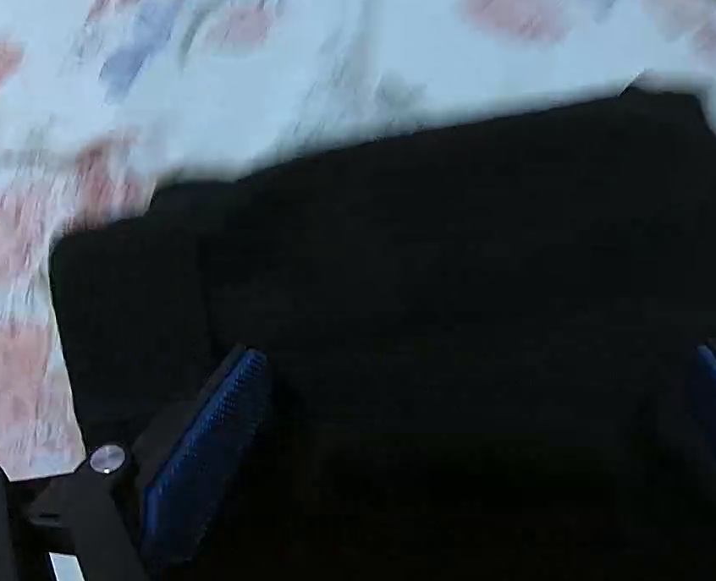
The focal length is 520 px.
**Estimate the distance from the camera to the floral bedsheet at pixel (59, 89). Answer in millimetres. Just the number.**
305

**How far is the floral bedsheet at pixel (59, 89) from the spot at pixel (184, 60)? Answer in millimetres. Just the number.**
99

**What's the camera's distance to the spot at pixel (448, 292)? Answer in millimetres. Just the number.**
169

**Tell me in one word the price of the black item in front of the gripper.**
Unknown

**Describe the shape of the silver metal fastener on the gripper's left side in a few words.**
round, like a disc

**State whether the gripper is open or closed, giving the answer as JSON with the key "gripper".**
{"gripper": "open"}

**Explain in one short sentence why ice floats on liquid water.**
Ice floats because it is less dense than liquid water.

